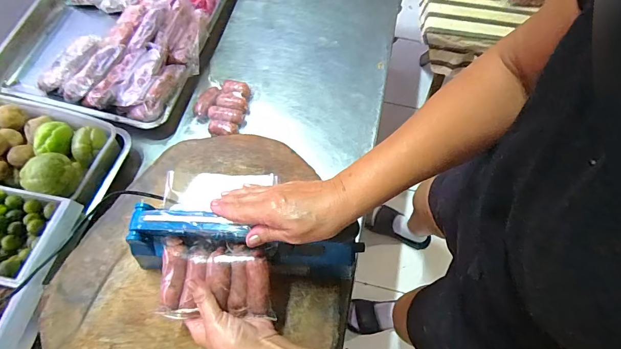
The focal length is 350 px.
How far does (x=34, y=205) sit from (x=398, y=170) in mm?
555

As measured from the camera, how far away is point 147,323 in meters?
0.465

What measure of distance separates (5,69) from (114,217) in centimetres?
47.3

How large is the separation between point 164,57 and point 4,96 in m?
0.279

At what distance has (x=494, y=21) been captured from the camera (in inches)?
29.41

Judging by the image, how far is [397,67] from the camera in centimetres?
161.1

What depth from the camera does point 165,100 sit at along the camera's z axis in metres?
0.671

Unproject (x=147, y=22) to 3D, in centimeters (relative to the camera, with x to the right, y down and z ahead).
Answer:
(-33.0, -30.8, 70.1)

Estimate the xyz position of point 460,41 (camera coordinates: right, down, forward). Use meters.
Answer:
(0.321, -0.286, 0.743)

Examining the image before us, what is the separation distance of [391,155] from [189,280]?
10.38 inches

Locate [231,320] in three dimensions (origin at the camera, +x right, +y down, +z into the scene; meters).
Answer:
(-0.086, 0.159, 0.378)

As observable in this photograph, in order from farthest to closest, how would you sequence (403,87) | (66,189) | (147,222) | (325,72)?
1. (403,87)
2. (325,72)
3. (66,189)
4. (147,222)

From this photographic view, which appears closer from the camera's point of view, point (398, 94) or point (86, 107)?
point (86, 107)

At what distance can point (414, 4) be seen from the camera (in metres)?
1.691

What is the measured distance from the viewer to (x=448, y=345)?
0.507m

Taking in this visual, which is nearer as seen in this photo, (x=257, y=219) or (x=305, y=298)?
(x=257, y=219)

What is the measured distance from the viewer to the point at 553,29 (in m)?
0.276

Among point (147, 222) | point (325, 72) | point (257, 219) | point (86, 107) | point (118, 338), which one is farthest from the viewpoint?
point (325, 72)

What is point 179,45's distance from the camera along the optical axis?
698mm

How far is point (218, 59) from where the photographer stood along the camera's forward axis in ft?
2.531

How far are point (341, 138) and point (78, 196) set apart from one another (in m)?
0.471

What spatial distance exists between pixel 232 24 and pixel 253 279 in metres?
0.638

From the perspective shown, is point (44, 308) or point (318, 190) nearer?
point (318, 190)
